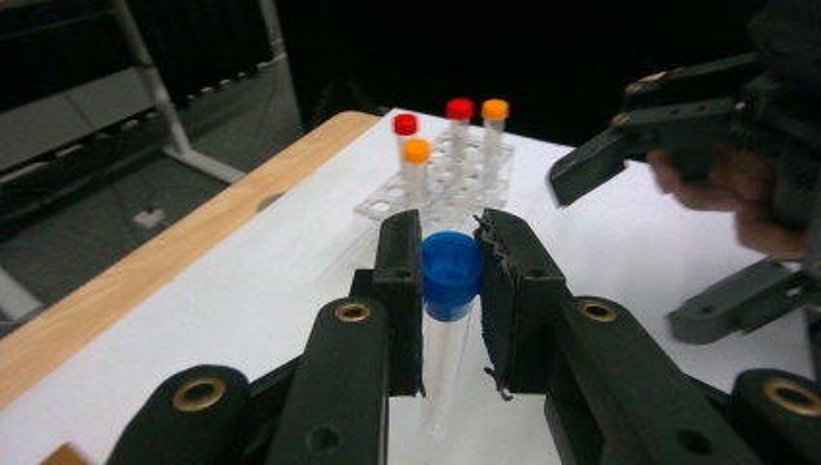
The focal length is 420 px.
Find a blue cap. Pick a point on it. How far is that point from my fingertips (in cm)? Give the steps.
Where the fingertips would meet: at (446, 261), depth: about 11.4 cm
Blue cap: at (452, 252), depth: about 9.5 cm
Forward = object depth - fingertip depth = 9.5 - 11.4 = -1.9 cm
Right of the fingertips: about 0.0 cm
Down from the fingertips: about -0.3 cm
Total distance = sqrt(forward^2 + right^2 + down^2) = sqrt((-1.9)^2 + 0.0^2 + (-0.3)^2) = 1.9 cm
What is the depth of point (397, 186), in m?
0.38
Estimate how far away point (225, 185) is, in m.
1.59
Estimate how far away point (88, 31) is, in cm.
156.6
